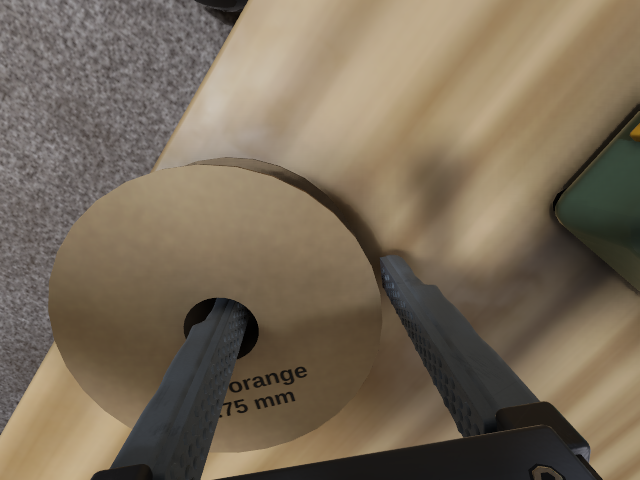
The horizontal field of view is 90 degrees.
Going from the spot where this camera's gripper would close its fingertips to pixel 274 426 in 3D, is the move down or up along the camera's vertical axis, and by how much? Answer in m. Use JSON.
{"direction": "down", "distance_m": 0.068}

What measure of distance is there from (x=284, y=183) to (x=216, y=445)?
133mm

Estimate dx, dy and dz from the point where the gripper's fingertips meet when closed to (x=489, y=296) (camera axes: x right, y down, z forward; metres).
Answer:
(0.104, 0.011, 0.025)

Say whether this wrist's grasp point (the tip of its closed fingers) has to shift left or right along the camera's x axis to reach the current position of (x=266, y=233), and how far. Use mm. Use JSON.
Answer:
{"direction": "left", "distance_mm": 18}

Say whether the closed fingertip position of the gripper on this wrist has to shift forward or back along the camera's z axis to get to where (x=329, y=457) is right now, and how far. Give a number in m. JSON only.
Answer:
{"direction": "forward", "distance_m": 0.058}

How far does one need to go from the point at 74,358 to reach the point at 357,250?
130mm

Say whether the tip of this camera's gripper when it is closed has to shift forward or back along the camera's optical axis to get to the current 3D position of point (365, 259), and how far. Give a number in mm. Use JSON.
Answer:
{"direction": "back", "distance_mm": 34}

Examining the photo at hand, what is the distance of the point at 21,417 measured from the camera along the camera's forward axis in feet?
0.662

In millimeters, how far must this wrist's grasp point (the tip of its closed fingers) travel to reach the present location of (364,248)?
35

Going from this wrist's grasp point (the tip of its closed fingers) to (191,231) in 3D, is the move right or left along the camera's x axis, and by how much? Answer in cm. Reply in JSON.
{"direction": "left", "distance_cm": 4.7}

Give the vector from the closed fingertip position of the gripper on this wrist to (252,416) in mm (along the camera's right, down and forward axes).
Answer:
(-29, 62, -13)

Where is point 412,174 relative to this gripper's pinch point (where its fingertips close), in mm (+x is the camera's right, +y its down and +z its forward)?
(51, -56, 1)

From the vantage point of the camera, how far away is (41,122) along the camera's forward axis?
83.9cm

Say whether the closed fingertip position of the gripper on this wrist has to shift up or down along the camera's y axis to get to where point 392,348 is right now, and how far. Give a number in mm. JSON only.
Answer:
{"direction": "down", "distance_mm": 45}

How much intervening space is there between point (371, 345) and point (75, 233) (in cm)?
12.9

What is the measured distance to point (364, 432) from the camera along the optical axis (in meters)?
0.220

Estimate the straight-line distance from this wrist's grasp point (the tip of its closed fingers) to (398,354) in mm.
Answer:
80

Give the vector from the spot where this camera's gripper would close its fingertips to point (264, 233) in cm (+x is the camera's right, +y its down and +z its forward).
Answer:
(-1.9, -2.5, -4.0)

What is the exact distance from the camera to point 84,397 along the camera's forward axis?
0.200 m

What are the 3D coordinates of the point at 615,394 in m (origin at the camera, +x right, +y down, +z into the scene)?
(0.202, 0.106, 0.220)
